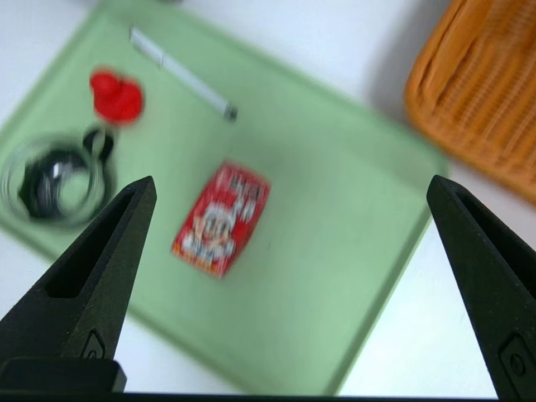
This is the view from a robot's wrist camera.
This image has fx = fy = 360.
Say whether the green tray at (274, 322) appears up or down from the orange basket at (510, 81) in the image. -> down
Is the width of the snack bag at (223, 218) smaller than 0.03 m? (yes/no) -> No
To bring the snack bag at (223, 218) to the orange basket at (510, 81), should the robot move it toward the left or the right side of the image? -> right
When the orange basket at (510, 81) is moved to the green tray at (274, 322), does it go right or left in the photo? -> left
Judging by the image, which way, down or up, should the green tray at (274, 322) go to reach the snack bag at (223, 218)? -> up
